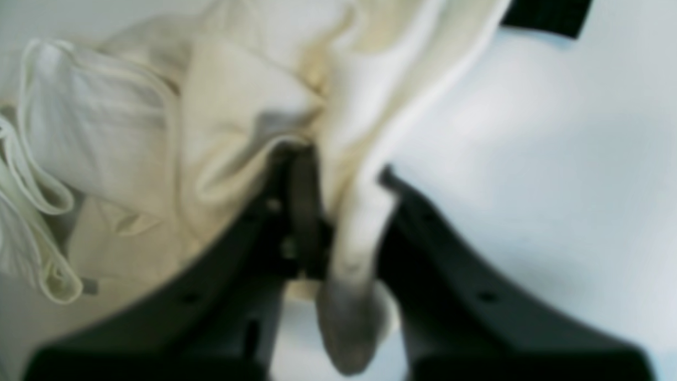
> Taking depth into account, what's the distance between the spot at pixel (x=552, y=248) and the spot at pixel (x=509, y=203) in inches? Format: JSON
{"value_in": 0.7}
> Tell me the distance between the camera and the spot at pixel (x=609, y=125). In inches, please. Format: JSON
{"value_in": 3.4}
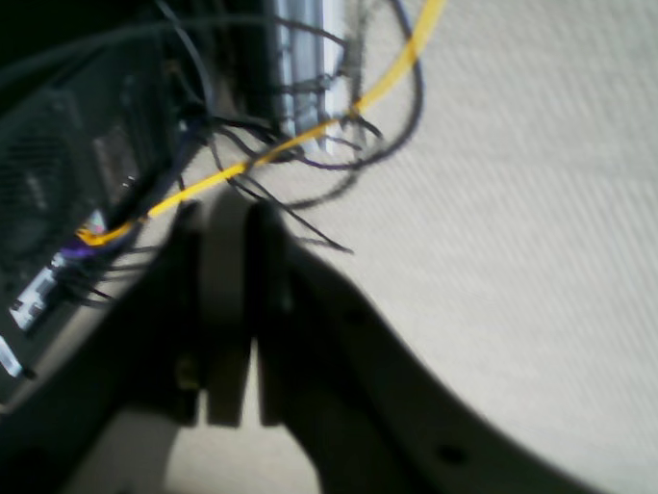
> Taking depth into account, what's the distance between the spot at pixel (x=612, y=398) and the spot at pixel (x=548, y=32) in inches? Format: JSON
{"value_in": 20.6}
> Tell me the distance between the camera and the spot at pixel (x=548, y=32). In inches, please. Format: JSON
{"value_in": 21.0}
